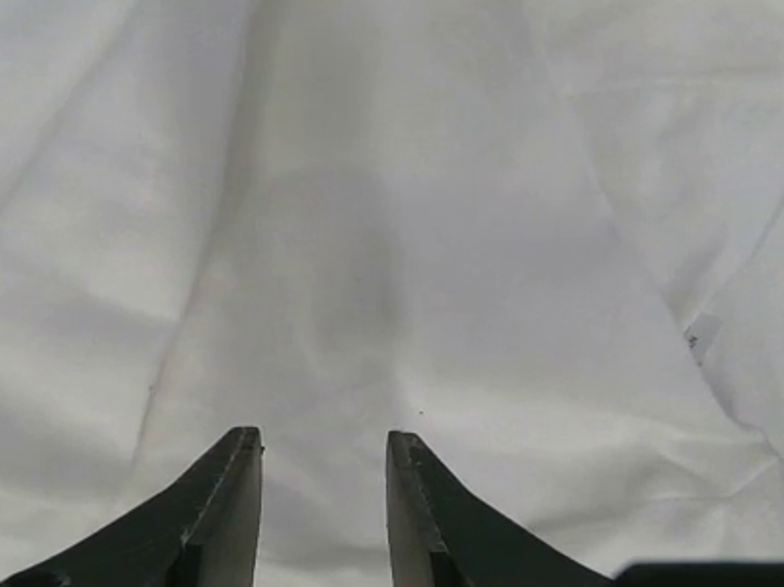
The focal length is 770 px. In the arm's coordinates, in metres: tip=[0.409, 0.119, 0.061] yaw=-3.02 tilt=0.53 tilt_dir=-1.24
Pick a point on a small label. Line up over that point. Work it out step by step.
Small label: pixel (703, 332)
Where the gripper would land: (340, 375)
Offset right in the image ≈ 0.084 m
Offset up in the image ≈ 0.012 m
Image right, in the arm's axes = (cos(yaw), sin(yaw)) = (cos(-3.02), sin(-3.02)) = (-0.993, -0.121)
Image up, in the arm's axes = (-sin(yaw), cos(yaw)) = (0.121, -0.993)
Move = offset right × image right + offset up × image up = 0.084 × (-0.993, -0.121) + 0.012 × (0.121, -0.993) = (-0.082, -0.022) m
New position = tip + move = (0.409, 0.119) + (-0.082, -0.022) = (0.327, 0.097) m
Distance to move = √((-0.082)² + (-0.022)²) = 0.085 m
Already lined up (within 0.02 m)? 0.085 ≥ 0.02, so no
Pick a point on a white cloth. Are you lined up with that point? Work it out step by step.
White cloth: pixel (100, 176)
Where the gripper would land: (340, 375)
Offset right in the image ≈ -0.057 m
Offset up in the image ≈ 0.044 m
Image right, in the arm's axes = (cos(yaw), sin(yaw)) = (cos(-3.02), sin(-3.02)) = (-0.993, -0.121)
Image up, in the arm's axes = (-sin(yaw), cos(yaw)) = (0.121, -0.993)
Move = offset right × image right + offset up × image up = -0.057 × (-0.993, -0.121) + 0.044 × (0.121, -0.993) = (0.062, -0.037) m
New position = tip + move = (0.409, 0.119) + (0.062, -0.037) = (0.471, 0.082) m
Distance to move = √(0.062² + (-0.037)²) = 0.072 m
Lined up (within 0.02 m)? 0.072 ≥ 0.02, so no
